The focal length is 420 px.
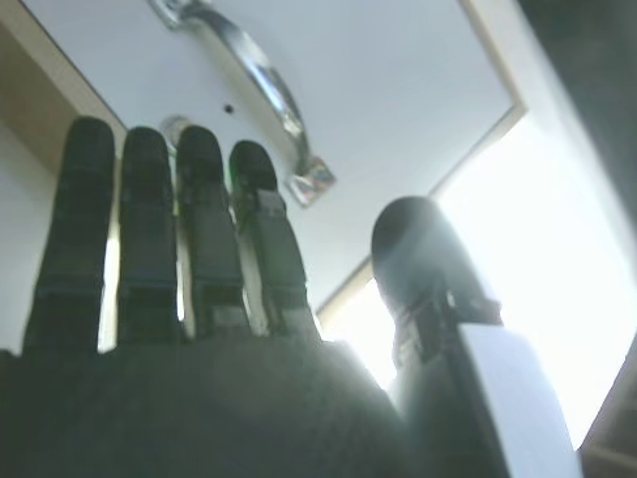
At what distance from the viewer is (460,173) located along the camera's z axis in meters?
0.318

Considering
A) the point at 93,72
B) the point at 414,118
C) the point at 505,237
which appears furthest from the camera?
the point at 505,237

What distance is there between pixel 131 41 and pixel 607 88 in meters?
0.736

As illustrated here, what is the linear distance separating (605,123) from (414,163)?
56.5 centimetres

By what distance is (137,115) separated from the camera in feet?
0.697

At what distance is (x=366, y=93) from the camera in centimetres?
28.2

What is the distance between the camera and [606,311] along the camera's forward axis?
0.656 m

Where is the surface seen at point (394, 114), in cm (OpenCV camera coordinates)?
(5.1, -8.3, 29.2)

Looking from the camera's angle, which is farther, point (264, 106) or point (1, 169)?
point (1, 169)

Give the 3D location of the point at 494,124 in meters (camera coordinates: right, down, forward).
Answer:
(0.138, -0.089, 0.340)

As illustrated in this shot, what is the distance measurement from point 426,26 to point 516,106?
0.342 feet

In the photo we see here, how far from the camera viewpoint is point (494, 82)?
0.343 m

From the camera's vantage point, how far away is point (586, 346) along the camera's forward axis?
0.628 meters

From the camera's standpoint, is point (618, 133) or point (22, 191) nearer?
point (22, 191)

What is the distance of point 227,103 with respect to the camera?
23.6 cm

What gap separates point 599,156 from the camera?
668mm

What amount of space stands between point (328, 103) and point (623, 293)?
2.206 feet

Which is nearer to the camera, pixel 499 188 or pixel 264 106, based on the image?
pixel 264 106

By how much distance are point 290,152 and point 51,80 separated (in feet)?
0.404

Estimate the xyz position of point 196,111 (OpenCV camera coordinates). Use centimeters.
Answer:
(-6.5, -6.7, 22.7)

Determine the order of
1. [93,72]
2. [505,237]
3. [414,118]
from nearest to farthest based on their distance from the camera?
[93,72]
[414,118]
[505,237]

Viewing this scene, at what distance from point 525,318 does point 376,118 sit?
42.5 cm

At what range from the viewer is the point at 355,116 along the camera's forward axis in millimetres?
276
